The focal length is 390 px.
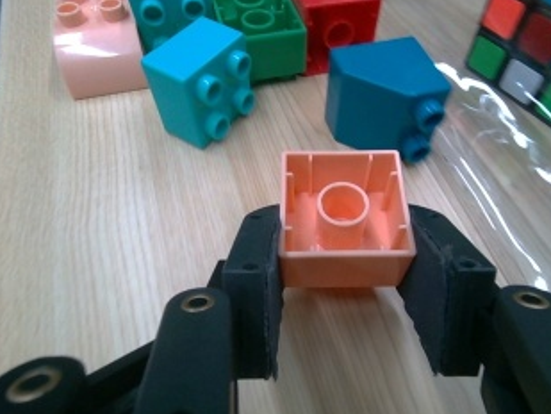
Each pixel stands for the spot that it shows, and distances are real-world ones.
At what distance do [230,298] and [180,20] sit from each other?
0.134 m

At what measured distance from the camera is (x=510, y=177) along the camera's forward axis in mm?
135

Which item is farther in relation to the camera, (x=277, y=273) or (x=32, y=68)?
(x=32, y=68)

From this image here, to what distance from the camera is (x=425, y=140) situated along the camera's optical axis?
131 millimetres

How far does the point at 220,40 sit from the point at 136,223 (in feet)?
0.222

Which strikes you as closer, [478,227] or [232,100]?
[478,227]

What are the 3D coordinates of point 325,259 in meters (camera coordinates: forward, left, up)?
(0.081, -0.011, -0.011)

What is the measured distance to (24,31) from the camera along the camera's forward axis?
194mm

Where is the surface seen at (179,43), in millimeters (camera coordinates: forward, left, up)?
(133, 32, 54)

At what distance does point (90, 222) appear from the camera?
13.3 centimetres

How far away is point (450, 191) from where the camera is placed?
133 mm

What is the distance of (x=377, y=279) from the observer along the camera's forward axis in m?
0.085

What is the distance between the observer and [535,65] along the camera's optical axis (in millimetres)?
141

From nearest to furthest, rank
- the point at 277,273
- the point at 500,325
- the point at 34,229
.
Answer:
1. the point at 500,325
2. the point at 277,273
3. the point at 34,229

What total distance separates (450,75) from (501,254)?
8.9 centimetres

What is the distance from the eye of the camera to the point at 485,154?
0.142 meters

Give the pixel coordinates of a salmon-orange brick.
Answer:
(343, 216)

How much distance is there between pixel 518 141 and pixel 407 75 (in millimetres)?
60
